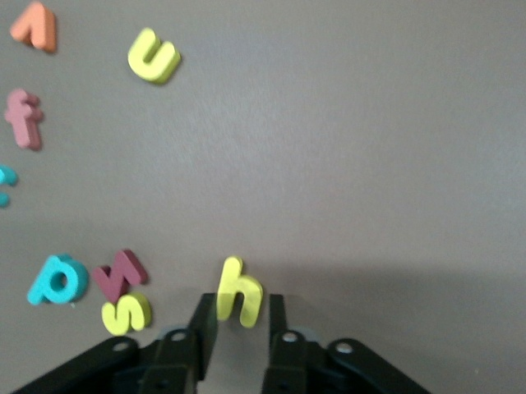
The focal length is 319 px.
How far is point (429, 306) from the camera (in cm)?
16.2
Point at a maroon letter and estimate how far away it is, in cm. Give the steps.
Location: (120, 273)
Edge pixels: (99, 289), (138, 261)
Span in pixels = sqrt((138 - 99)^2 + (289 - 261)^2) = 48 px
True span: about 2.7 cm
Distance = focal length * true span / span in pixels = 319 * 2.7 / 48 = 17.9 cm
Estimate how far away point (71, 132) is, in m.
0.19
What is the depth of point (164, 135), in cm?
18.3
